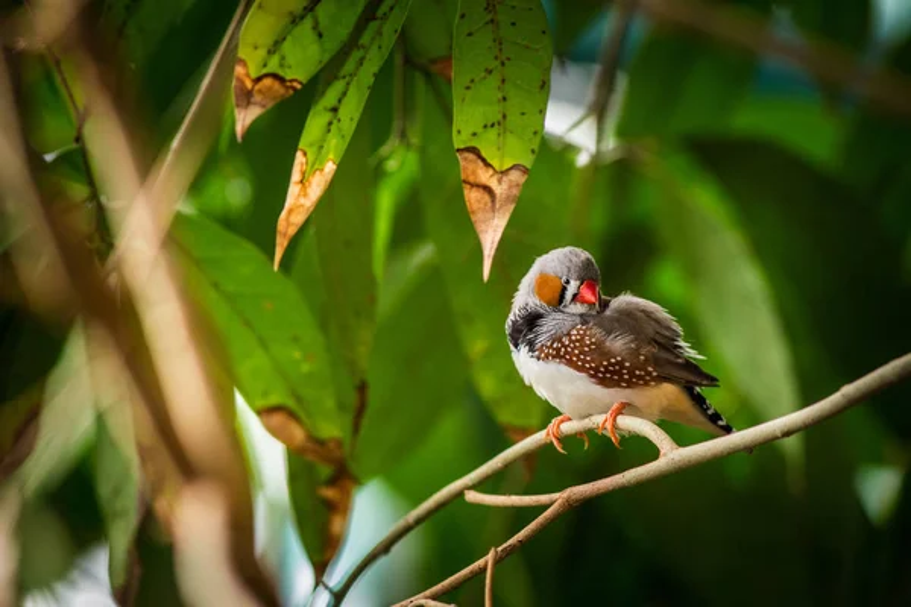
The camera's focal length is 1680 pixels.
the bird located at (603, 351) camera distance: 59 centimeters
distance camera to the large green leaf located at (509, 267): 65 centimeters
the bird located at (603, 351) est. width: 6 centimeters
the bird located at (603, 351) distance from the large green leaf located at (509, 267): 7 centimeters
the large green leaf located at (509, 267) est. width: 5 centimeters
